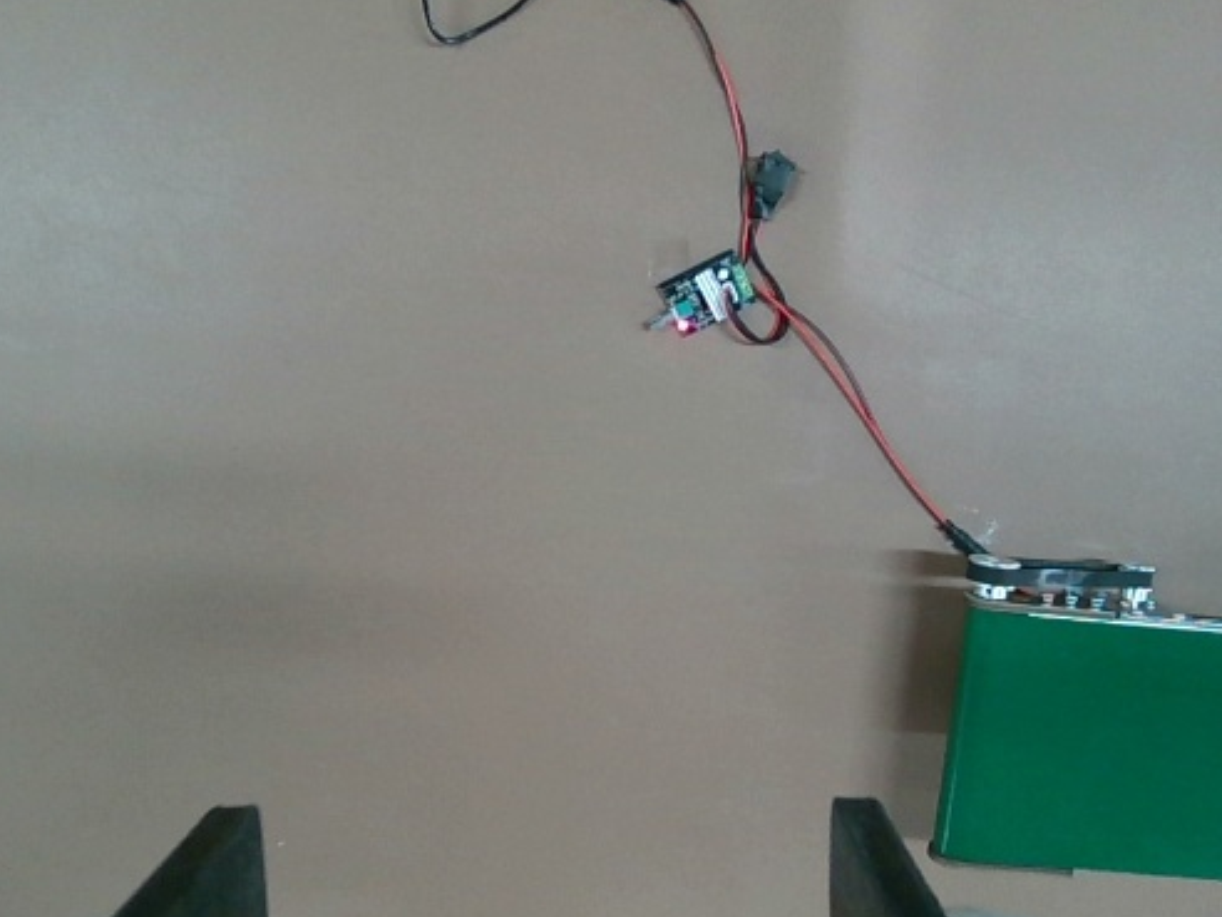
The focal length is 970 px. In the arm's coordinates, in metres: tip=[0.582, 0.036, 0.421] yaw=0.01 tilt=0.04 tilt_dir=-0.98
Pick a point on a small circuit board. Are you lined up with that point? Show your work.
Small circuit board: pixel (714, 289)
Going straight down, the gripper lands at: (582, 477)
Error right in the picture ~ 0.080 m
Error up in the picture ~ 0.111 m
Picture right, in the arm's axes = (cos(yaw), sin(yaw)) = (cos(0.01), sin(0.01)) = (1.000, 0.010)
Picture up, in the arm's axes = (-sin(yaw), cos(yaw)) = (-0.010, 1.000)
Move = error right * picture right + error up * picture up = 0.080 * (1.000, 0.010) + 0.111 * (-0.010, 1.000) = (0.079, 0.112) m
New position = tip + move = (0.582, 0.036) + (0.079, 0.112) = (0.661, 0.148) m
Length of the move = sqrt(0.079**2 + 0.112**2) = 0.137 m
Lined up (within 0.02 m)? 0.137 >= 0.02, so no
